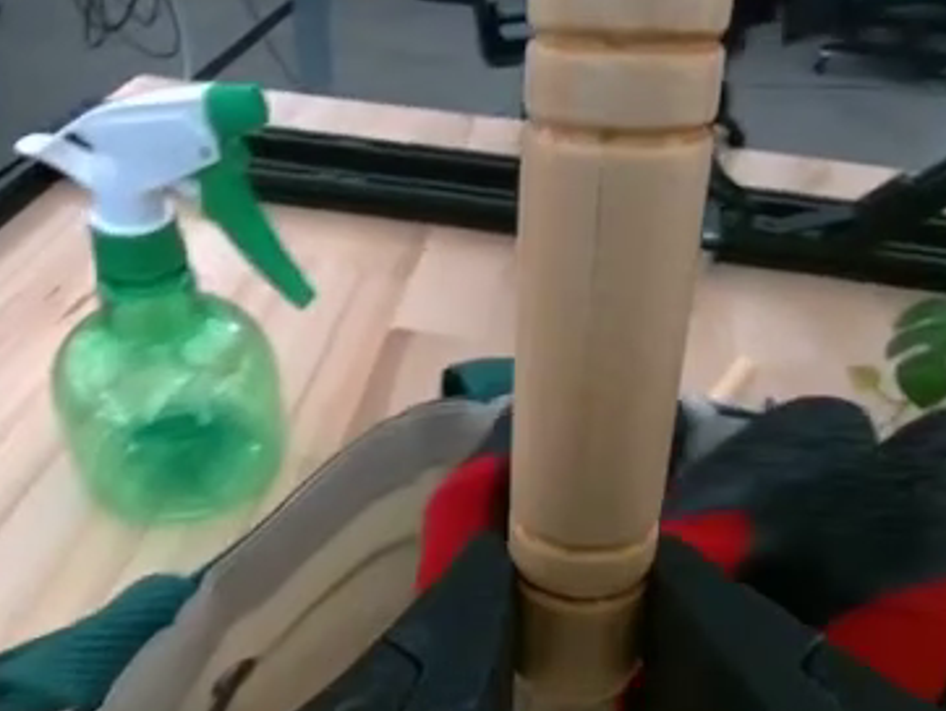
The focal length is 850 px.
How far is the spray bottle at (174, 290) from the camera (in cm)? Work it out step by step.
Real span ≈ 15.6 cm
Endpoints: (146, 96), (208, 512)
Span in pixels = √((208 - 146)² + (512 - 96)²) = 421 px
Distance from the camera = focal length × real span / span in pixels = 850 × 15.6 / 421 = 31.5 cm
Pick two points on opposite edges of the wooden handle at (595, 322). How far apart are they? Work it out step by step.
Real span ≈ 1.7 cm
Endpoints: (519, 319), (686, 326)
Span in pixels = √((686 - 519)² + (326 - 319)²) = 167 px
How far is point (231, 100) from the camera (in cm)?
25.1
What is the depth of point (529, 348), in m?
0.09
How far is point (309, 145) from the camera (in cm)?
56.7
